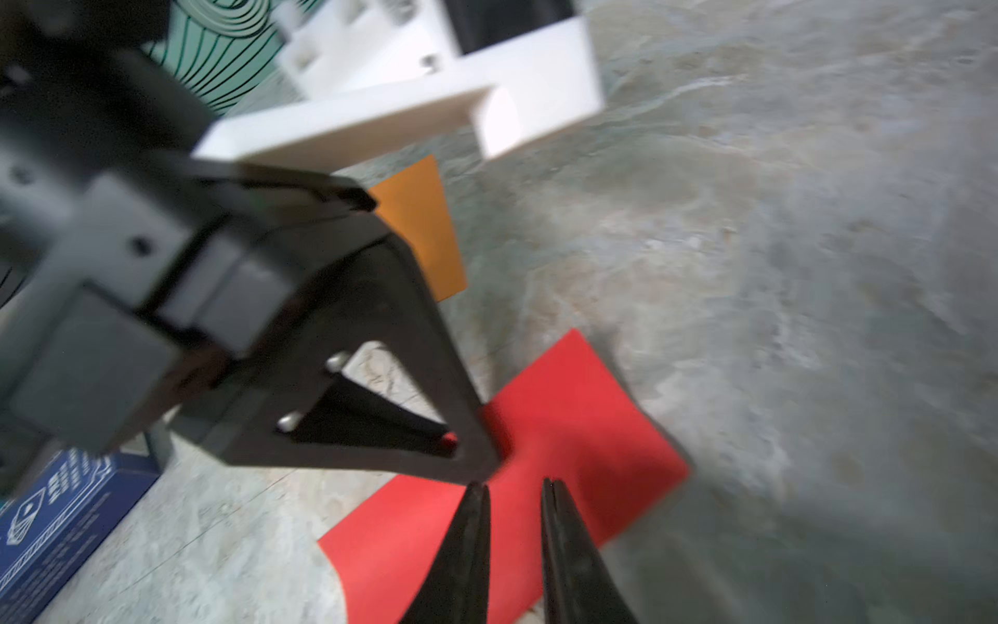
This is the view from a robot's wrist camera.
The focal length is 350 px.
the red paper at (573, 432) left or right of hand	right
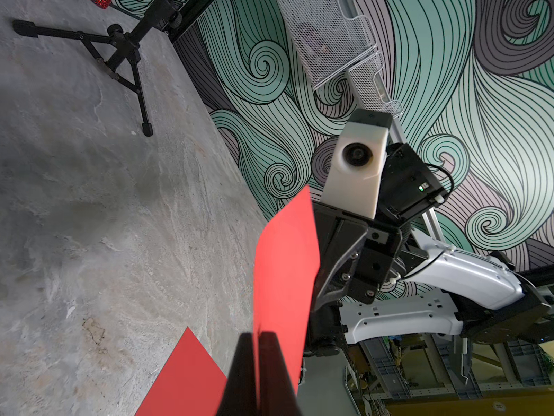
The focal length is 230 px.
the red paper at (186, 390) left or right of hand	left
